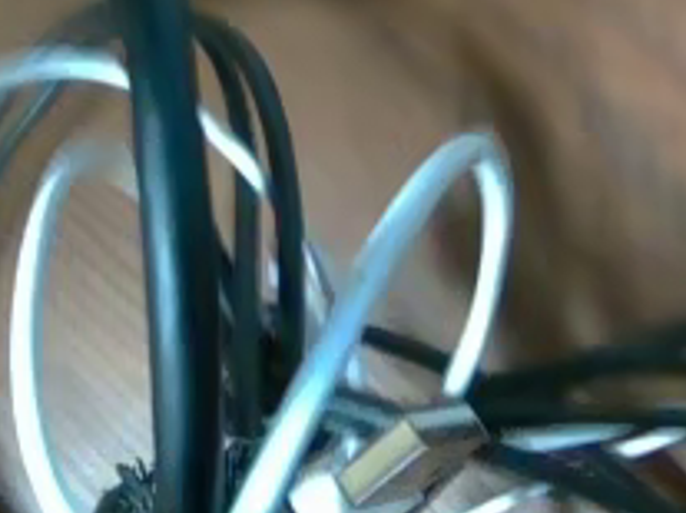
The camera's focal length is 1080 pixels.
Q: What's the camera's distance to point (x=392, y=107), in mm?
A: 245 millimeters
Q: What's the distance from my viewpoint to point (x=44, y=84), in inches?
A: 10.7 inches
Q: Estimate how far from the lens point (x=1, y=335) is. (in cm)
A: 26.4 centimeters
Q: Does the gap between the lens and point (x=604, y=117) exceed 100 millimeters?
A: yep
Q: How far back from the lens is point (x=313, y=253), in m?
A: 0.240 meters
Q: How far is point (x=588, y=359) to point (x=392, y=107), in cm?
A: 6.8 centimeters
